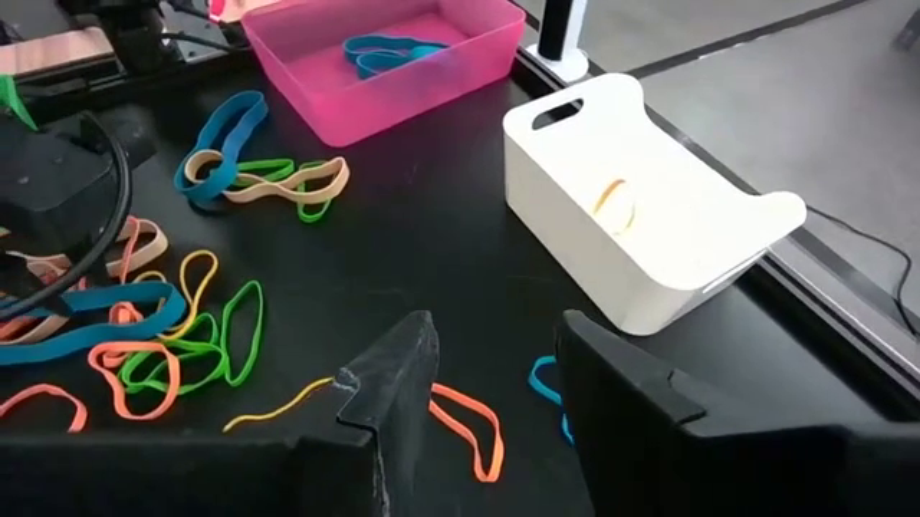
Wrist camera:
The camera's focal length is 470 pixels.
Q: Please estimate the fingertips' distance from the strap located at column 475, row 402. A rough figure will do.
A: approx. 22 cm
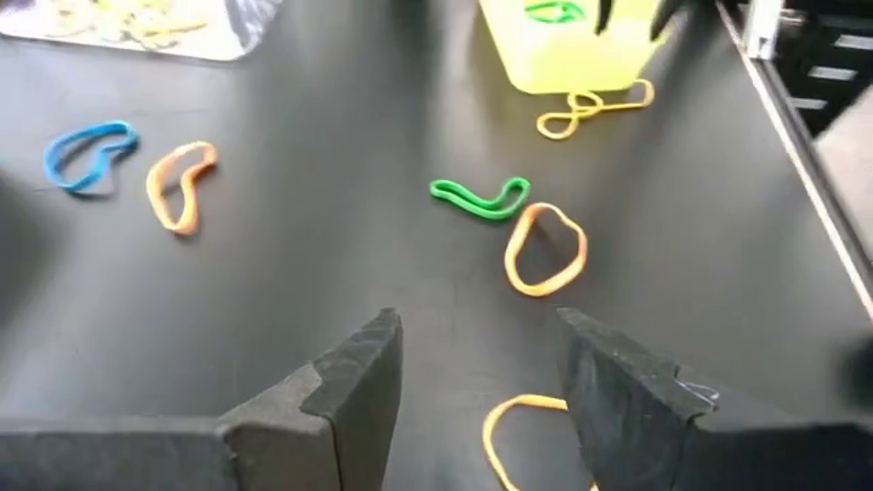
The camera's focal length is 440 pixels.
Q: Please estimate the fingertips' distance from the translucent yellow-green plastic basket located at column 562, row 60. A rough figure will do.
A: approx. 31 cm
